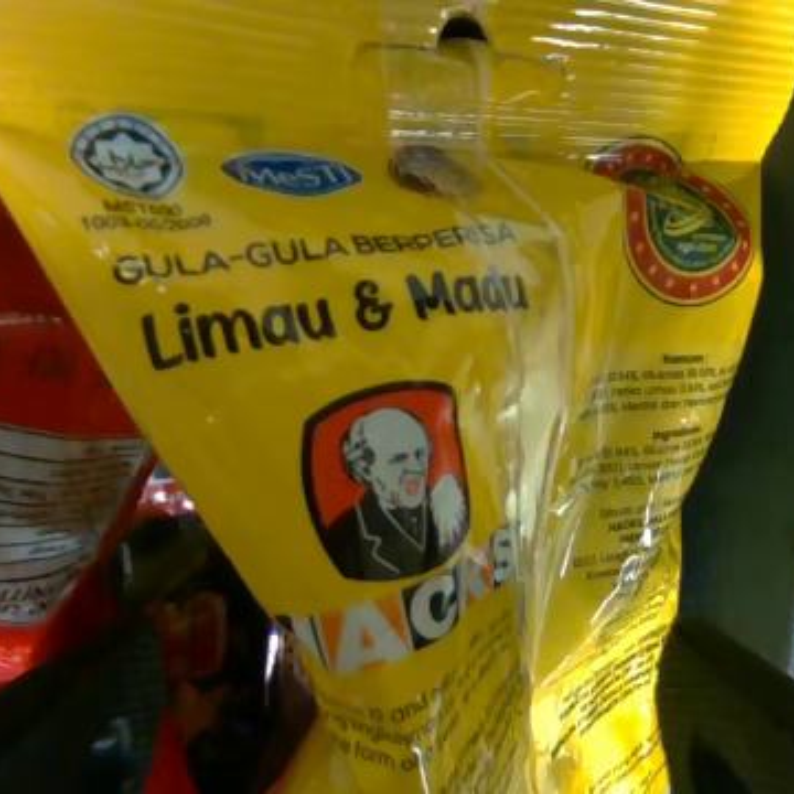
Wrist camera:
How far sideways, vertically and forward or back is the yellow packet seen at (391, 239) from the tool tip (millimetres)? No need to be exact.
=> Left by 0 mm; up by 55 mm; back by 2 mm.
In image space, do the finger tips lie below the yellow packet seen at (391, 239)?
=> Yes.
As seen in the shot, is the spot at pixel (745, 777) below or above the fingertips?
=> Below.
